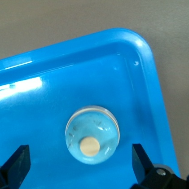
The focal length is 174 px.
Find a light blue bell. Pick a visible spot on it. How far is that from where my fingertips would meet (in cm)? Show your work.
Where the fingertips would meet: pixel (80, 147), depth ≈ 16.4 cm
Light blue bell: pixel (91, 134), depth ≈ 17.9 cm
Ahead = object depth - fingertip depth = 17.9 - 16.4 = 1.5 cm
Right of the fingertips ≈ 1.0 cm
Down from the fingertips ≈ -0.8 cm
Distance = √(ahead² + right² + down²) = √(1.5² + 1.0² + (-0.8)²) = 2.0 cm
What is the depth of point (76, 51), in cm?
18.0
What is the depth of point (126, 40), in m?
0.175
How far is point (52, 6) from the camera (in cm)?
21.0
